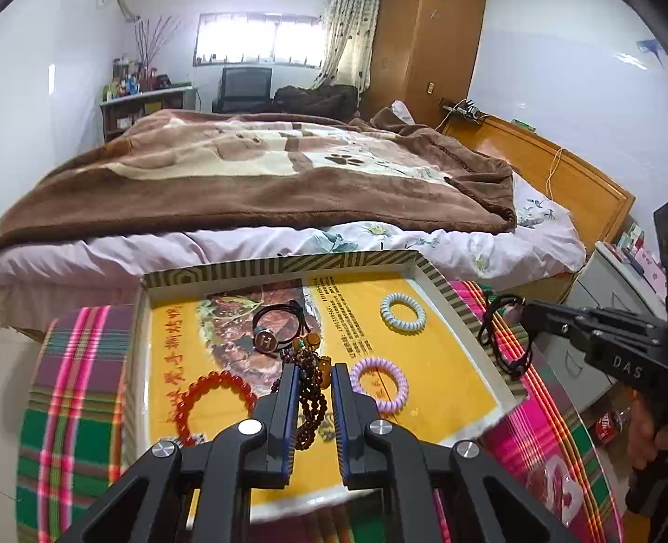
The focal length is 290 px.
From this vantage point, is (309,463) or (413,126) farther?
(413,126)

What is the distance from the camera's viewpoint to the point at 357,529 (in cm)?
13.2

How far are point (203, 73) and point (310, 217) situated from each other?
2.317m

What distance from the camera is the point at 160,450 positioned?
0.056 m

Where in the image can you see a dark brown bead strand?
(313, 409)

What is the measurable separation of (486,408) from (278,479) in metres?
0.242

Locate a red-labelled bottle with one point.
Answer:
(610, 428)

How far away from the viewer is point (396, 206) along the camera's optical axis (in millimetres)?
714

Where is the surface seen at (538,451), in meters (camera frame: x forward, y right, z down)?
(0.187, 0.211, 0.171)

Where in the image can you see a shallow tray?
(283,264)

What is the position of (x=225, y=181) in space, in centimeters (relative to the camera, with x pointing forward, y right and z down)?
(62.6, -25.6, -22.0)

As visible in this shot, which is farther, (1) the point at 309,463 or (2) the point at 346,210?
(2) the point at 346,210

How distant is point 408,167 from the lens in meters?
1.077

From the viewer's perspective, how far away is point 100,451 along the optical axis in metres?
0.126

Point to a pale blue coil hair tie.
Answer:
(402, 313)

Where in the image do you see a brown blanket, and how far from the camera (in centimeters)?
(246, 177), 66.4 centimeters

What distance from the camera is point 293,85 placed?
210.7 centimetres

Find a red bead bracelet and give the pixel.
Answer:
(209,402)

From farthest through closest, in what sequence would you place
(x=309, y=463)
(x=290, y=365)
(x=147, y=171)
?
(x=147, y=171) > (x=309, y=463) > (x=290, y=365)

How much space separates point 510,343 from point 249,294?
319 mm

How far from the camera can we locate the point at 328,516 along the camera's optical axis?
13.8cm

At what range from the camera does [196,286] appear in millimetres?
269

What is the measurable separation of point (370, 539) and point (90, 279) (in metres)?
0.519
